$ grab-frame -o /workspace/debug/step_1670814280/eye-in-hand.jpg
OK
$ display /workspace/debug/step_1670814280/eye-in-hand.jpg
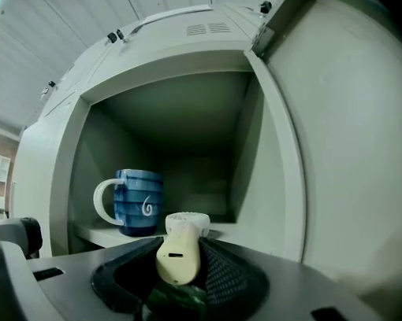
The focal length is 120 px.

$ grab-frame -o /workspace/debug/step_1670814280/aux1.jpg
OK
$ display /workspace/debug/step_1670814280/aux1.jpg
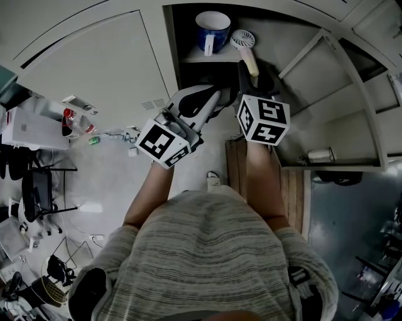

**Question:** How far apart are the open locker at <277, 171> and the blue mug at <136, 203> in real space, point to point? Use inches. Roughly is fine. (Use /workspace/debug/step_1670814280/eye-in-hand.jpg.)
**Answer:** 7in or so.

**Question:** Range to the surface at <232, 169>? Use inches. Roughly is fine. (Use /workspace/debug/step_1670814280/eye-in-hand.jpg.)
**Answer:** 14in, roughly.

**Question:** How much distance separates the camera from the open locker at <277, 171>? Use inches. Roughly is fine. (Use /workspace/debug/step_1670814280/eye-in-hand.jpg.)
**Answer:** It's 4in away.

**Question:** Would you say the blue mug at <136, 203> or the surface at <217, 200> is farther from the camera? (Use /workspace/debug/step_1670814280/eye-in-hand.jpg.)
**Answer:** My answer is the surface at <217, 200>.

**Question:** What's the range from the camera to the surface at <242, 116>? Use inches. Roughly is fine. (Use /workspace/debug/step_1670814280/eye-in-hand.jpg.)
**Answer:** The depth is 9in.

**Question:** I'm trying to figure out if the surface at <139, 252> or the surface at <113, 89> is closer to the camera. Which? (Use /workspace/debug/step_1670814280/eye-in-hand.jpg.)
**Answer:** The surface at <139, 252> is nearer.

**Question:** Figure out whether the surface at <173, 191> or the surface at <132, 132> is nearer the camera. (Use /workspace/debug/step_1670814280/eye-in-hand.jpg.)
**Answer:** The surface at <132, 132> is in front.

